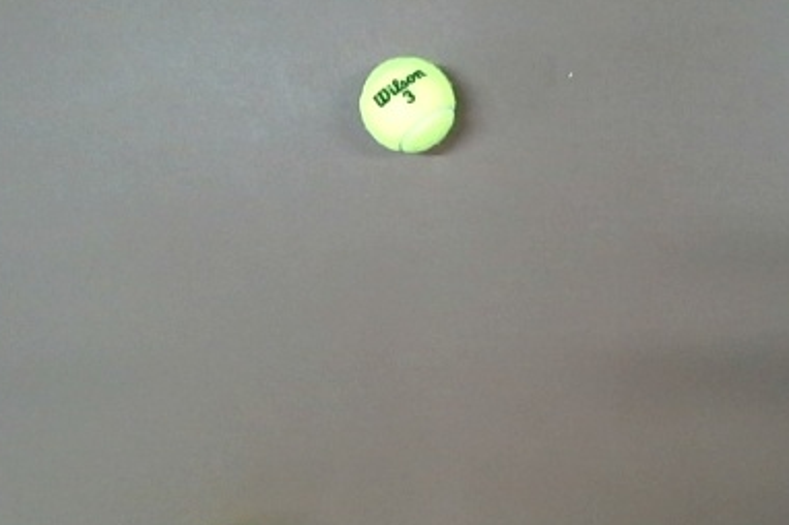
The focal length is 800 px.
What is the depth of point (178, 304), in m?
0.659
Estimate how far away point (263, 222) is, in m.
0.643
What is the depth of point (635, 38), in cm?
60.4
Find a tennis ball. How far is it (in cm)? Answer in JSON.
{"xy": [407, 98], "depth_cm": 56.2}
